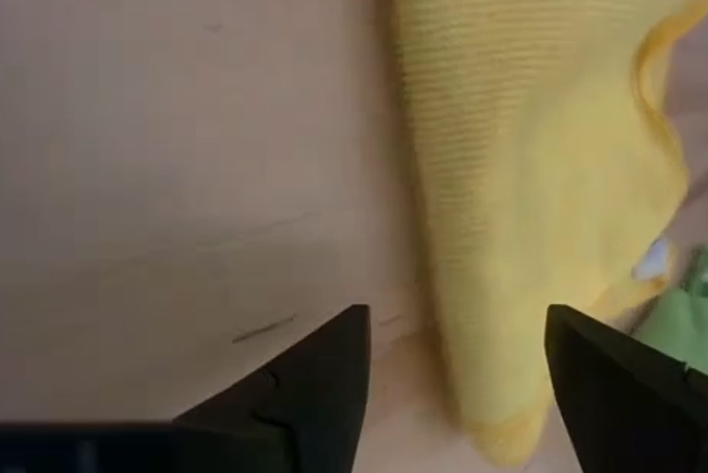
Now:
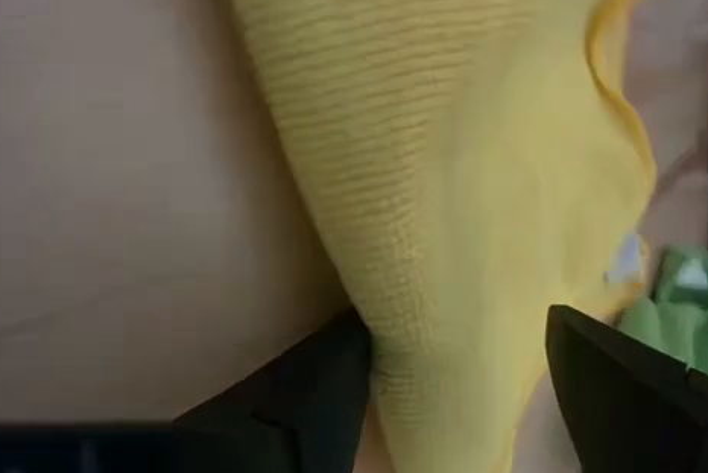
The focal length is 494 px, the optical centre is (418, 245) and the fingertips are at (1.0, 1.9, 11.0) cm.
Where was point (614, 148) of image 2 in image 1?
[650, 158]
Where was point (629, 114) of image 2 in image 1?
[665, 129]
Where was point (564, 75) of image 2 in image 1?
[612, 95]
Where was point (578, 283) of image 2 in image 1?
[610, 276]
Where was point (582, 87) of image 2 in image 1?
[626, 105]
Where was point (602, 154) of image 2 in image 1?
[638, 164]
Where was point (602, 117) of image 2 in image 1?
[641, 131]
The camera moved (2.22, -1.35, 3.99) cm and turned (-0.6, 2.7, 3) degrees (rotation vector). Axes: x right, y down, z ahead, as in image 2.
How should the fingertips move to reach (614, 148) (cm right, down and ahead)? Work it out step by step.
Same point in image 1: (650, 158)
Lens distortion: small, but the point shifts too little to triangulate reliably
Depth by eye ≈ 17.0 cm
Right of the camera = (x − centre x) × depth ÷ focal length = (614 − 418) × 17.0 ÷ 494 = 6.7 cm
Down from the camera = (y − centre y) × depth ÷ focal length = (148 − 245) × 17.0 ÷ 494 = -3.3 cm
From the fingertips = (right, down, depth) − fingertips = (6.7, -3.3, 17.0) − (1.0, 1.9, 11.0) = (5.7, -5.2, 6.0) cm
If I closed now, would that point be between the fingertips? no
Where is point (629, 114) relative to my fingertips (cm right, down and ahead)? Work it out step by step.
Same point in image 1: (665, 129)
Lens distortion: small, but the point shifts too little to triangulate reliably
Depth by eye ≈ 17.4 cm
Right of the camera = (x − centre x) × depth ÷ focal length = (629 − 418) × 17.4 ÷ 494 = 7.4 cm
Down from the camera = (y − centre y) × depth ÷ focal length = (114 − 245) × 17.4 ÷ 494 = -4.6 cm
From the fingertips = (right, down, depth) − fingertips = (7.4, -4.6, 17.4) − (1.0, 1.9, 11.0) = (6.4, -6.5, 6.4) cm
If I closed now, would that point be between the fingertips? no
